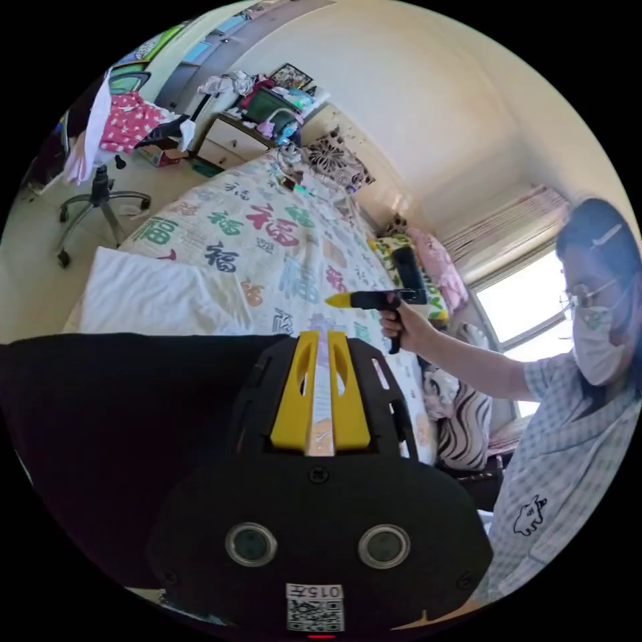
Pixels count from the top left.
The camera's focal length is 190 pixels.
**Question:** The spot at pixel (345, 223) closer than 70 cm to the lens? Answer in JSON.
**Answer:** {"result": false}

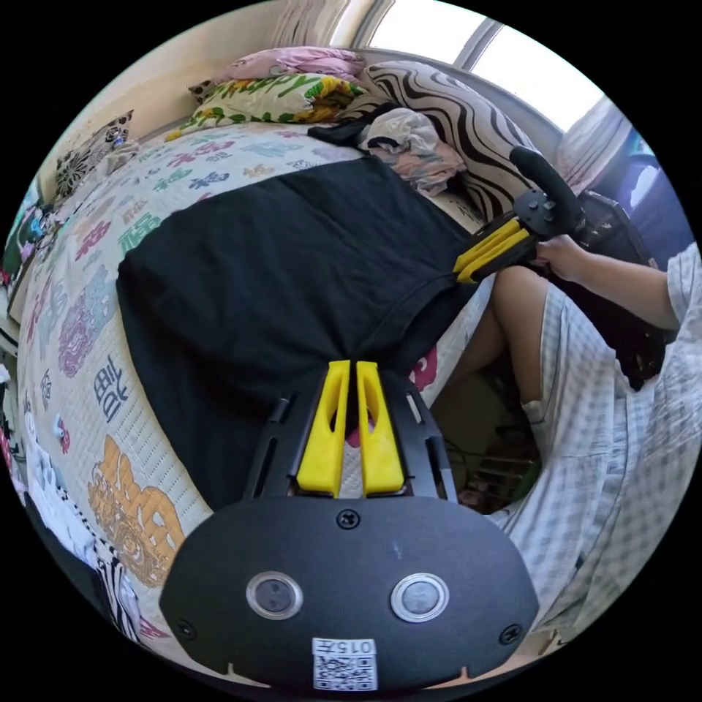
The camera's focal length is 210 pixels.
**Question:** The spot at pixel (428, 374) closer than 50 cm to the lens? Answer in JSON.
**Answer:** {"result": true}

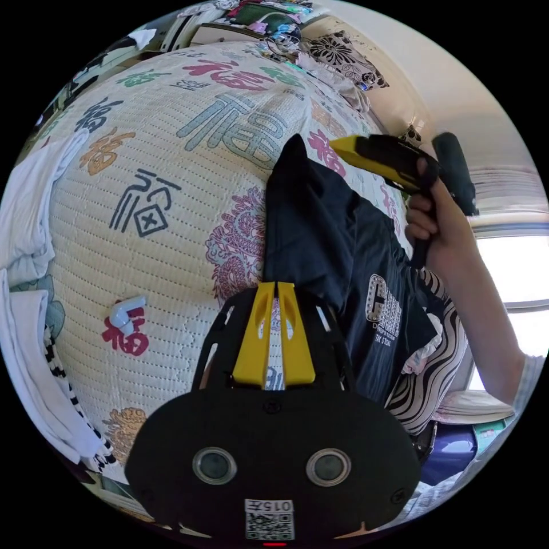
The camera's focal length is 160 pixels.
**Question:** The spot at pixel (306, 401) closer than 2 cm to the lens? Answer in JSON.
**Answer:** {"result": false}

